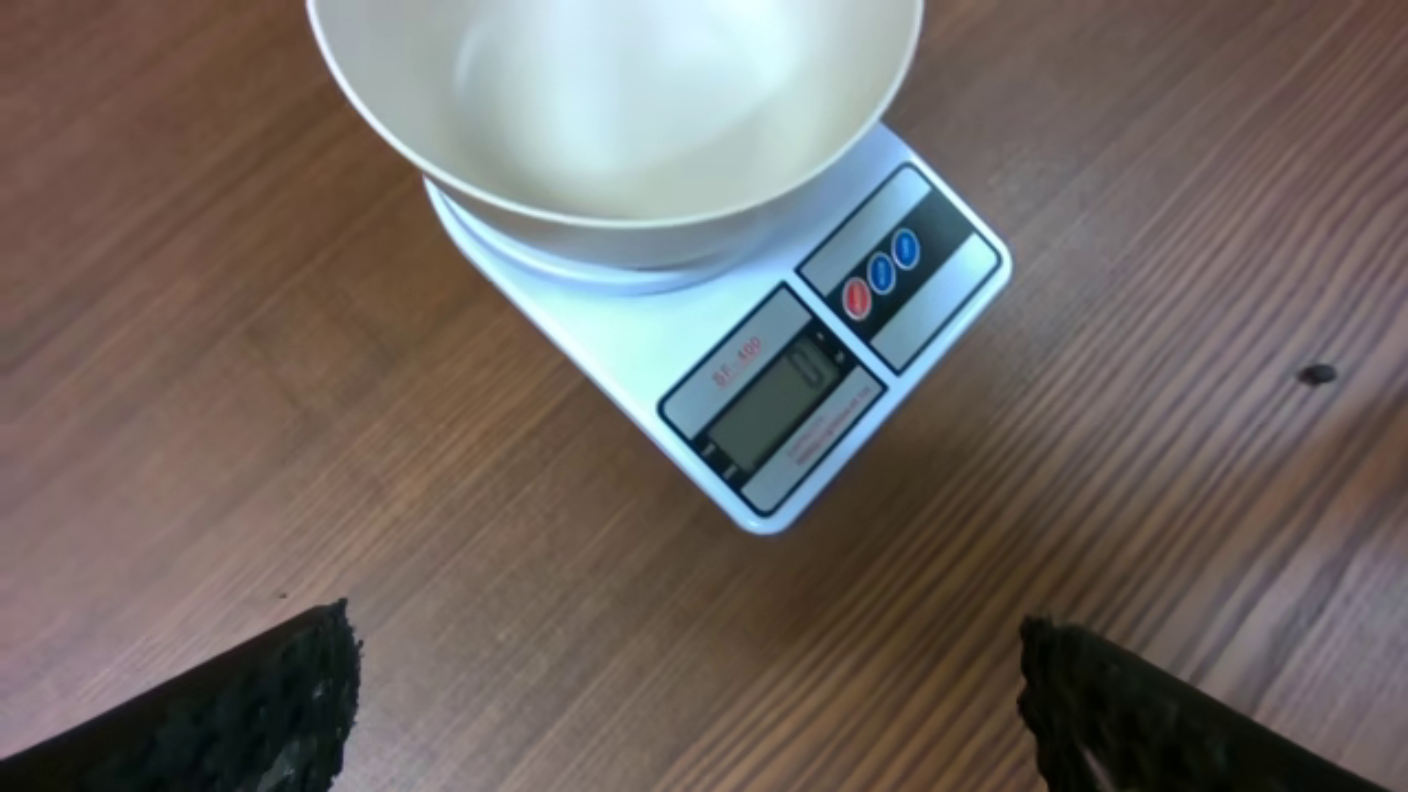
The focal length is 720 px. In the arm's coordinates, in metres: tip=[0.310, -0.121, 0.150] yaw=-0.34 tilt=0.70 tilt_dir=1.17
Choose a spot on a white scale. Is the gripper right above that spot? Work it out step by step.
White scale: at (760, 353)
Where the gripper would land: (679, 604)
Gap right in the picture ≈ 0.028 m
Gap up in the picture ≈ 0.087 m
Picture right, in the arm's axes = (cos(yaw), sin(yaw)) = (cos(-0.34), sin(-0.34)) = (0.943, -0.333)
Picture up, in the arm's axes = (-sin(yaw), cos(yaw)) = (0.333, 0.943)
Move = gap right * picture right + gap up * picture up = 0.028 * (0.943, -0.333) + 0.087 * (0.333, 0.943) = (0.055, 0.073) m
New position = tip + move = (0.310, -0.121) + (0.055, 0.073) = (0.365, -0.048) m
Length of the move = sqrt(0.055^2 + 0.073^2) = 0.091 m
Lined up (within 0.02 m)? 0.091 >= 0.02, so no
